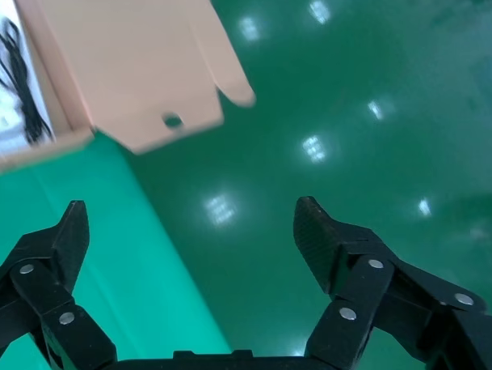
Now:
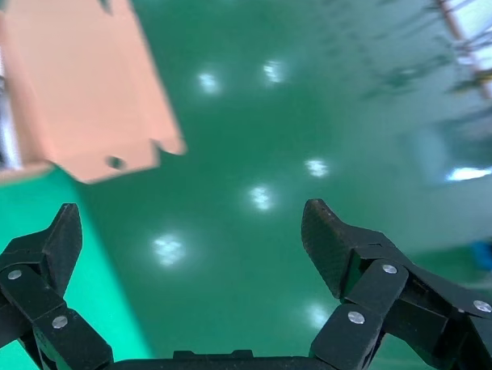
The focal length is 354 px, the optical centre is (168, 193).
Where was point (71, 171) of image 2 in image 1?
[118, 137]
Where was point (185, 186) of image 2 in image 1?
[249, 144]
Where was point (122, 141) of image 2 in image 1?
[175, 94]
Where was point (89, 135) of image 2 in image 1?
[135, 91]
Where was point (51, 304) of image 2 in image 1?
on the gripper
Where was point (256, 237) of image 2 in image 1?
[334, 197]
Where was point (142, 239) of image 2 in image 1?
[207, 211]
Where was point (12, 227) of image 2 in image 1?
[56, 211]
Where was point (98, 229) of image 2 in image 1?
[156, 204]
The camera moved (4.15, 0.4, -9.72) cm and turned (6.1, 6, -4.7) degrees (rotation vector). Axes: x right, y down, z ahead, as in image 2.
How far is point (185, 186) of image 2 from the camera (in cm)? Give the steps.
Match in image 1: (249, 144)
Lens distortion: small
Without the rotation = (249, 144) rotated by (-6.1, -6, 4.7) degrees = (212, 188)
Disparity in x = 212 - 185 = 27 px
Pixels from centre = 212 - 168 = 44 px
Depth = (focal length × move right - pixels from centre × move ahead) / disparity = (354 × 4.15 - 44 × (-9.72)) / 27 = (1469.1 - (-427.68)) / 27 = 1896.78 / 27 = 70.3 cm
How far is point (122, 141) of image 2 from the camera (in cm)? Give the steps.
Match in image 1: (175, 94)
Lens distortion: small
Without the rotation = (175, 94) rotated by (-6.1, -6, 4.7) degrees = (145, 133)
Disparity in x = 145 - 122 = 23 px
Pixels from centre = 145 - 168 = -23 px
Depth = (focal length × move right - pixels from centre × move ahead) / disparity = (354 × 4.15 - (-23) × (-9.72)) / 23 = (1469.1 - 223.56) / 23 = 1245.54 / 23 = 54.2 cm
